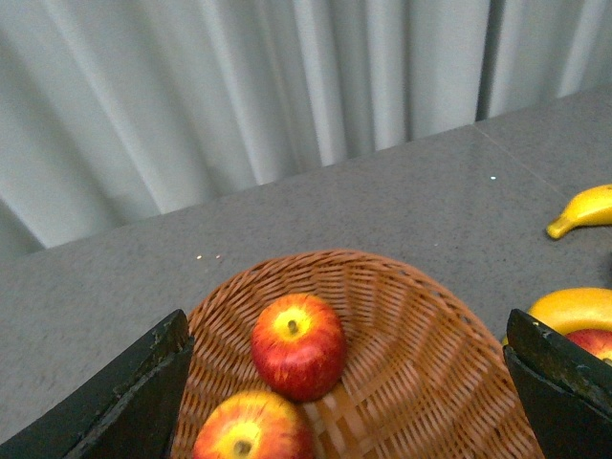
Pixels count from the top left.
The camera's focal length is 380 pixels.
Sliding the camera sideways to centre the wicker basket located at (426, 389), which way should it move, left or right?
Right
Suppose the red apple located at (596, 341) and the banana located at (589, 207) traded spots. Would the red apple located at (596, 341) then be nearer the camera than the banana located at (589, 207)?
No
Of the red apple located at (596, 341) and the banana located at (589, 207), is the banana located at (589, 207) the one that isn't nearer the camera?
Yes
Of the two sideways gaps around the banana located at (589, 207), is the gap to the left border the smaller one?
No
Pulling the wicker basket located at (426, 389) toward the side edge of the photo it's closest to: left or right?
Right
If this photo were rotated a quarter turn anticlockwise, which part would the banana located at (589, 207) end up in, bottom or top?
Top
